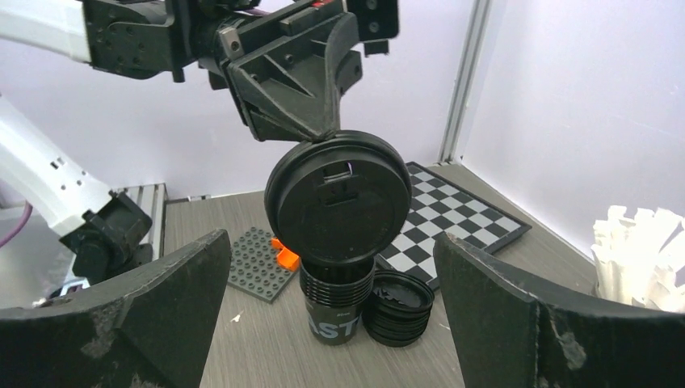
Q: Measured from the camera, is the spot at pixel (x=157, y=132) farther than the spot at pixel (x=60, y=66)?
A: Yes.
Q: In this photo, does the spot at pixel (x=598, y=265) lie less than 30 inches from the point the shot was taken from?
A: Yes.
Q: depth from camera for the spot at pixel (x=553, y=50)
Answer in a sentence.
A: The camera is separated from the spot at pixel (x=553, y=50) by 25.7 inches.
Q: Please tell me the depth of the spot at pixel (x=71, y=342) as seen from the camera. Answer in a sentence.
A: In camera coordinates, the spot at pixel (x=71, y=342) has a depth of 2.4 inches.
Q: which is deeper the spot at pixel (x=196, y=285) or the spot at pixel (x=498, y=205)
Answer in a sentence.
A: Looking at the spot at pixel (x=196, y=285) and the spot at pixel (x=498, y=205), the one further back is the spot at pixel (x=498, y=205).
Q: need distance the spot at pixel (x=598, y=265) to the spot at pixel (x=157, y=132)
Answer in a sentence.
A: The distance from the spot at pixel (x=598, y=265) to the spot at pixel (x=157, y=132) is 29.1 inches.
